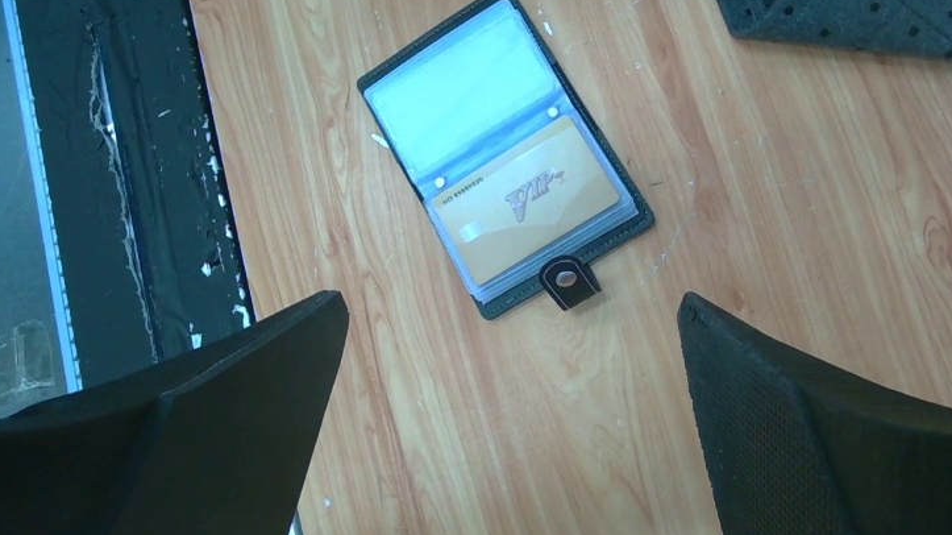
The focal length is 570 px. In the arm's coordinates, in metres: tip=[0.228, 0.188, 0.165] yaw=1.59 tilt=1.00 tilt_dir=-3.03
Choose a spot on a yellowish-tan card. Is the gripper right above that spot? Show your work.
Yellowish-tan card: pixel (543, 187)
Spot straight below the gripper: (555, 303)
Gap right in the picture: about -0.007 m
Gap up in the picture: about 0.058 m
Picture right, in the arm's axes = (cos(yaw), sin(yaw)) = (cos(1.59), sin(1.59)) = (-0.019, 1.000)
Picture up, in the arm's axes = (-sin(yaw), cos(yaw)) = (-1.000, -0.019)
Move = gap right * picture right + gap up * picture up = -0.007 * (-0.019, 1.000) + 0.058 * (-1.000, -0.019) = (-0.058, -0.008) m
Target = tip + move = (0.228, 0.188) + (-0.058, -0.008) = (0.170, 0.180) m
Length of the move = sqrt((-0.058)^2 + (-0.008)^2) = 0.059 m
Lined up (within 0.02 m)? 0.059 >= 0.02, so no
